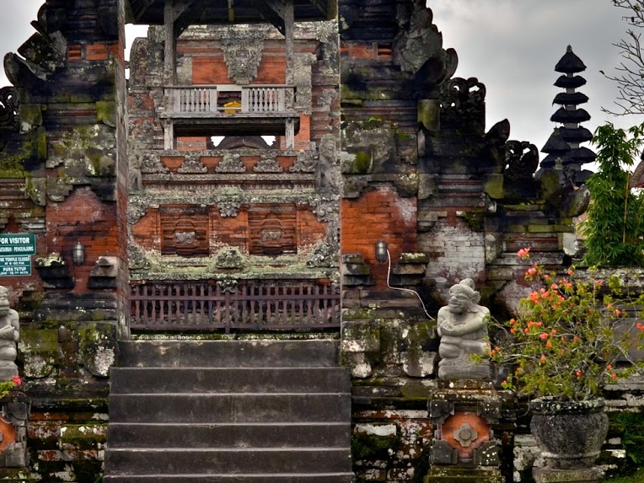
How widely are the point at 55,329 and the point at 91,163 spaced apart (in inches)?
79.4

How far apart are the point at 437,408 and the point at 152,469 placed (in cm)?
297

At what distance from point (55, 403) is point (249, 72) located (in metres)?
24.9

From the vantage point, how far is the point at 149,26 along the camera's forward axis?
38.9m

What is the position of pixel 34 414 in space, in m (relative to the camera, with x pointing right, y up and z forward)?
(-3.09, -1.87, 16.01)

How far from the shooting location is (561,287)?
15.3 meters

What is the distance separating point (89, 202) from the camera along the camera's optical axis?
17.5 meters

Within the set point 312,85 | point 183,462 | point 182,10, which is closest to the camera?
point 183,462

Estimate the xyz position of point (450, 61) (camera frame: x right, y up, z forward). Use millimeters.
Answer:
(1520, 2138, 17763)

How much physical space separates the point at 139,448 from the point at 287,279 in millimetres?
13803

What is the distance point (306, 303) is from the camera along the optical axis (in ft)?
73.0

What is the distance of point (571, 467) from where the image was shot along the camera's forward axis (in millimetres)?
11618

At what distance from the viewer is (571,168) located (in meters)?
36.8

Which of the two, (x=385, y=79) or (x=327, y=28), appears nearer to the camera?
(x=385, y=79)

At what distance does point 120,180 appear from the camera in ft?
58.9

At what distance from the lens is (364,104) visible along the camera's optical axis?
17.7 meters

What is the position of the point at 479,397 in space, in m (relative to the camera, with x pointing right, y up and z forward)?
(1.61, -1.60, 15.54)

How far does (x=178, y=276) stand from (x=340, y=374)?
1504 centimetres

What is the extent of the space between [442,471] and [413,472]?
0.75 meters

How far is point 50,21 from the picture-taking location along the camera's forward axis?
57.9 ft

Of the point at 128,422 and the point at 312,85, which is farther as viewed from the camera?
the point at 312,85

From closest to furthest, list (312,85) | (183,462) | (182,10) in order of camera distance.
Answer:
(183,462)
(182,10)
(312,85)

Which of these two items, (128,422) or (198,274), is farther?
(198,274)
